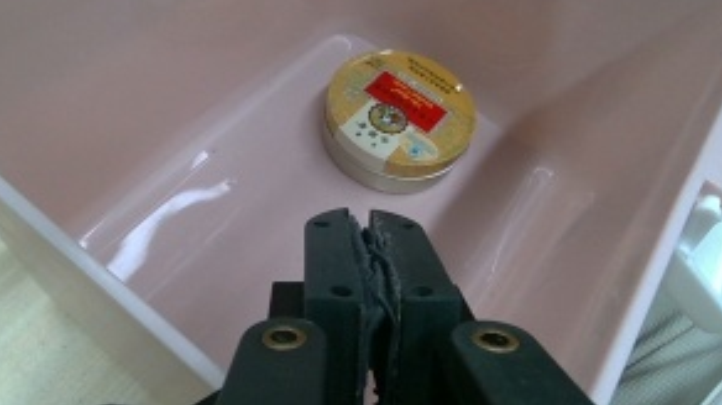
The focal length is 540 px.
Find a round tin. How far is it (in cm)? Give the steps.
Position in the image: (399, 102)
Edges: (327, 121), (473, 121)
Size in pixels = 473 - 327 = 146 px
Physical size ≈ 6.6 cm
Distance from the camera = focal length · physical size / size in pixels = 540 · 6.6 / 146 = 24.4 cm
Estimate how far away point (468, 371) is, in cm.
6.6
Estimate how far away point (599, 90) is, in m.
0.23
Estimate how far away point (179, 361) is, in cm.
6.9
